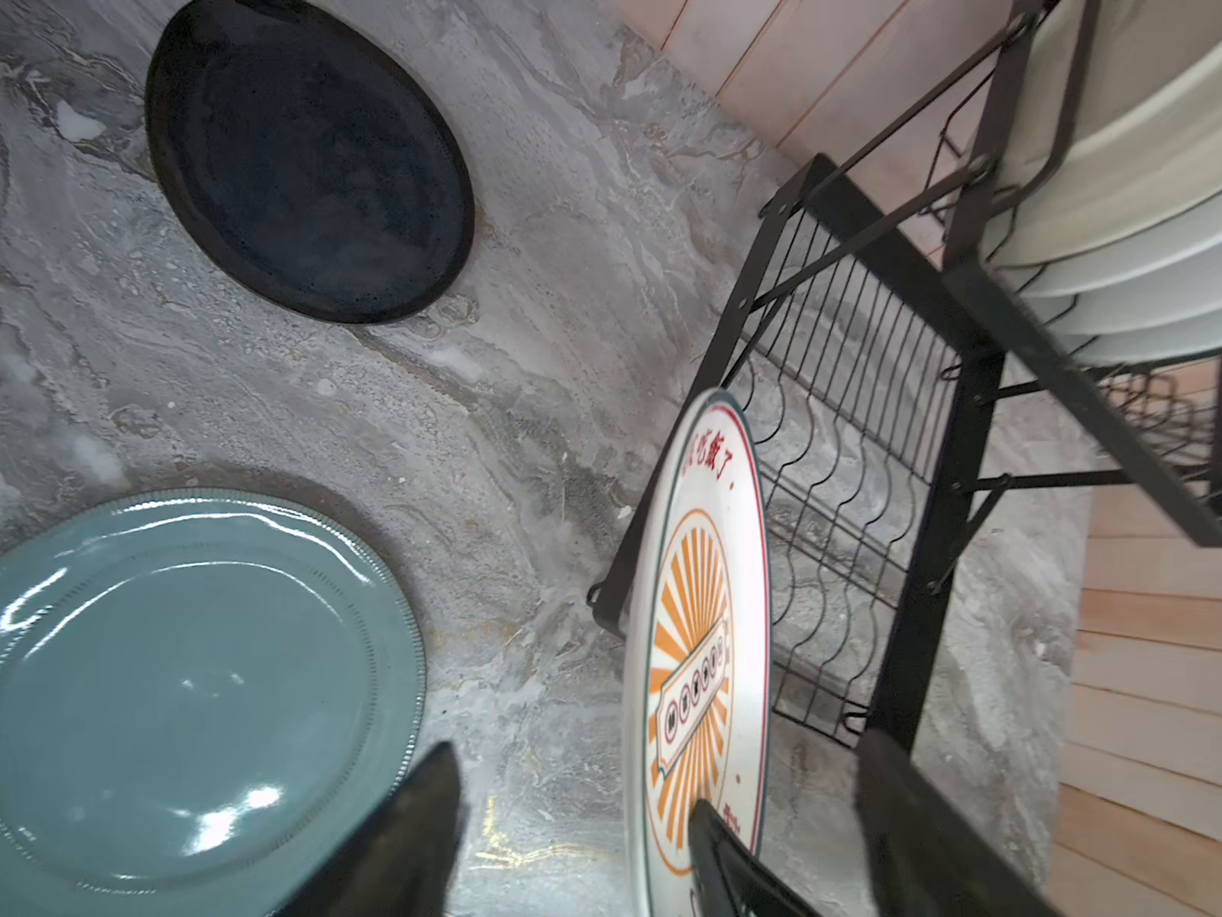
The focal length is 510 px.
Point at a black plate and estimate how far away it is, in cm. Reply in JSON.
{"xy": [308, 160], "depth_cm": 32.7}
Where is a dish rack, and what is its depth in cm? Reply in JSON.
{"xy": [863, 341], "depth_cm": 51.8}
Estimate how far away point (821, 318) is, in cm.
50.6
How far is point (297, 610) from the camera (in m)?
0.310
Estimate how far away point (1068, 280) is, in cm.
21.4
